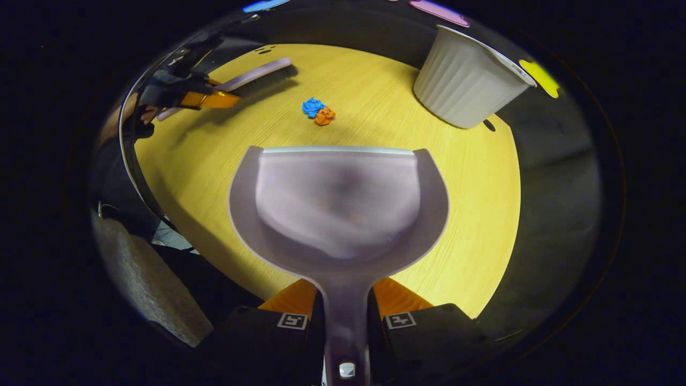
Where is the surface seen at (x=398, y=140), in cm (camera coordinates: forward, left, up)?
(25.6, -8.9, 10.6)

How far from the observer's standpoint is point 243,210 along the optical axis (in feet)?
0.48

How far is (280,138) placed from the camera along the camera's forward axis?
0.24 metres

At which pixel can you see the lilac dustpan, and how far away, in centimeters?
(337, 206), 18.1 centimeters

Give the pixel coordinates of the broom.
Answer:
(257, 76)

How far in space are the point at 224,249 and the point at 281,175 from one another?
5.89 inches

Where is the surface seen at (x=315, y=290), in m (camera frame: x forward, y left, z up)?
(0.105, 0.020, -0.076)

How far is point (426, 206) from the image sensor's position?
0.557 feet

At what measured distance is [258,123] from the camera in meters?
0.25

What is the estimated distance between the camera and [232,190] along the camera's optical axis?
5.55 inches

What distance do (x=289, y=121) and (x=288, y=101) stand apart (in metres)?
0.06

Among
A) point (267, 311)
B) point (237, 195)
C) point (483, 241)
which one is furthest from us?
point (483, 241)

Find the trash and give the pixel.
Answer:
(313, 109)

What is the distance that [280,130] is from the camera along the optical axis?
247 millimetres

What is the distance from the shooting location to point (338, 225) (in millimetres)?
175

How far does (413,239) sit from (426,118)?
27.4cm

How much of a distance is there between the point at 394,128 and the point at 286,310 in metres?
0.30

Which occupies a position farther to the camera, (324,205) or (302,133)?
(302,133)

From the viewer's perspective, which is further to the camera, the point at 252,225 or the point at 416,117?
the point at 416,117

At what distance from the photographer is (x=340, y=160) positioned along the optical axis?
0.19m

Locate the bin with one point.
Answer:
(468,80)

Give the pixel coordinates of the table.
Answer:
[477, 177]
